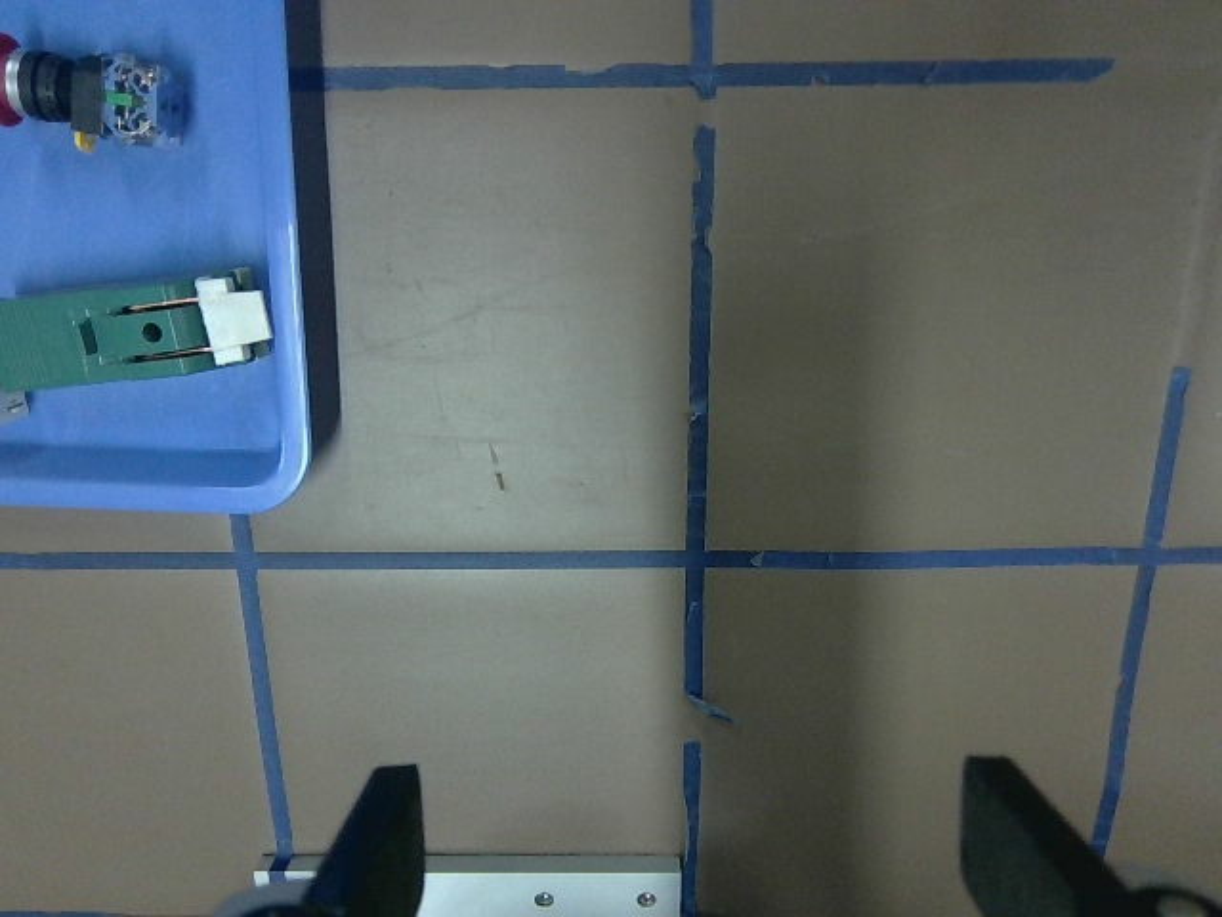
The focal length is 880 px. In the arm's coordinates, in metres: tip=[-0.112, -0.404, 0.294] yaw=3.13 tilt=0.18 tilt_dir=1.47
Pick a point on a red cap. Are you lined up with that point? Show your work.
Red cap: at (10, 115)
Where the gripper would land: (650, 409)
Offset right in the image ≈ -0.287 m
Offset up in the image ≈ 0.141 m
Image right, in the arm's axes = (cos(yaw), sin(yaw)) = (cos(3.13), sin(3.13)) = (-1.000, 0.012)
Image up, in the arm's axes = (-sin(yaw), cos(yaw)) = (-0.012, -1.000)
Move = offset right × image right + offset up × image up = -0.287 × (-1.000, 0.012) + 0.141 × (-0.012, -1.000) = (0.285, -0.144) m
New position = tip + move = (-0.112, -0.404) + (0.285, -0.144) = (0.173, -0.548) m
Length of the move = √(0.285² + (-0.144)²) = 0.319 m
Lined up (within 0.02 m)? 0.319 ≥ 0.02, so no
